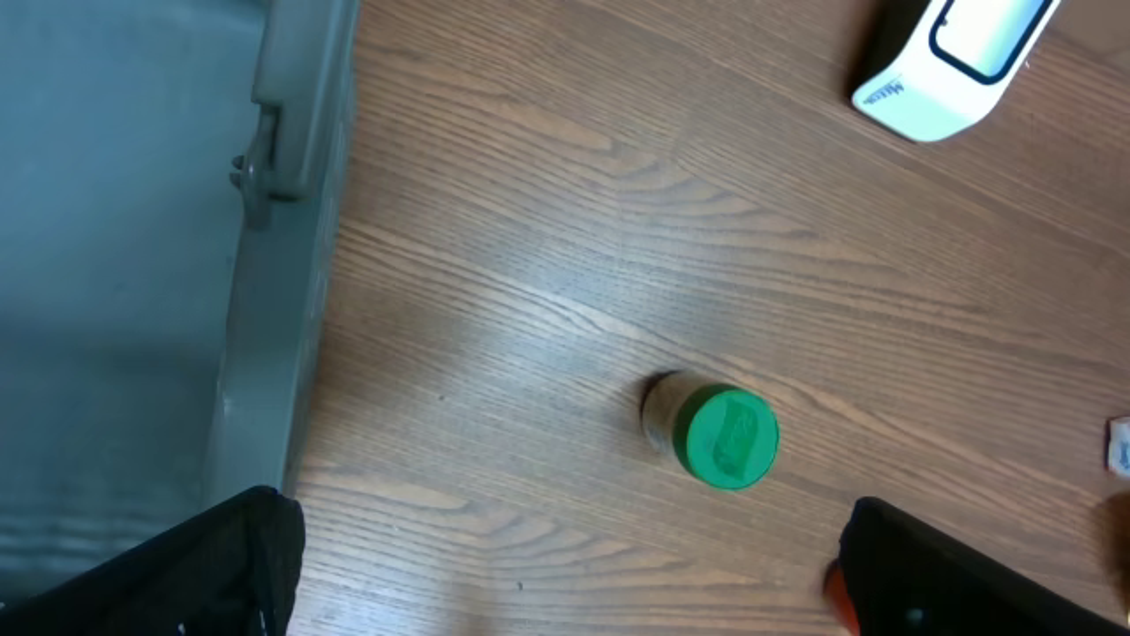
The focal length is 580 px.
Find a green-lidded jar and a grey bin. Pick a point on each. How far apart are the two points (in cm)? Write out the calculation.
Green-lidded jar: at (708, 421), depth ~ 36.0 cm
Grey bin: at (166, 264), depth ~ 35.9 cm
Gap in the image plane ~ 35.6 cm
Depth gap = 36.0 - 35.9 = 0.1 cm
Distance = sqrt(gap in the image plane**2 + depth gap**2) = sqrt(35.6**2 + 0.1**2) = 35.6 cm
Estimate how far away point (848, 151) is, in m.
0.47
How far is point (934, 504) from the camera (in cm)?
50.4
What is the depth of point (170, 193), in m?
0.36
